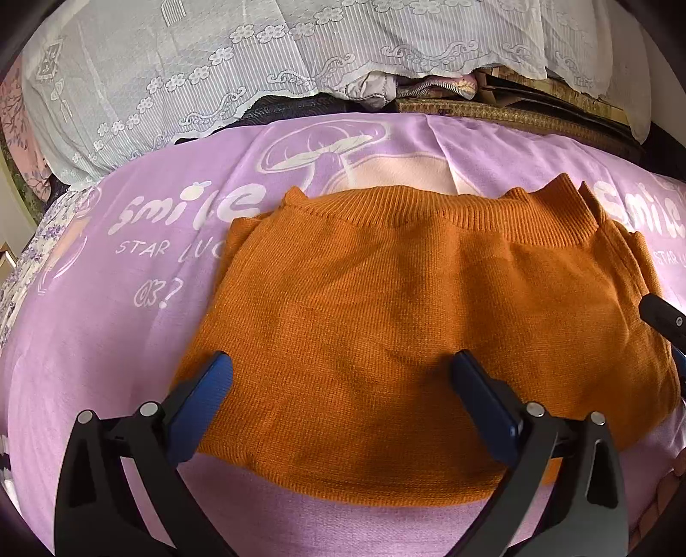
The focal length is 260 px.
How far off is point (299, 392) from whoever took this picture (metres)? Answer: approximately 0.107 metres
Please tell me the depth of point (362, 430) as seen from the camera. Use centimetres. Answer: approximately 9.6 centimetres
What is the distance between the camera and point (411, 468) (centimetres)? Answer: approximately 8.2 centimetres
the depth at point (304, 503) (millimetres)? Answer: approximately 82 millimetres
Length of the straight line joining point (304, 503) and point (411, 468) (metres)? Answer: approximately 0.049 metres
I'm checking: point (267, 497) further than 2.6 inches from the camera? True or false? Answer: true
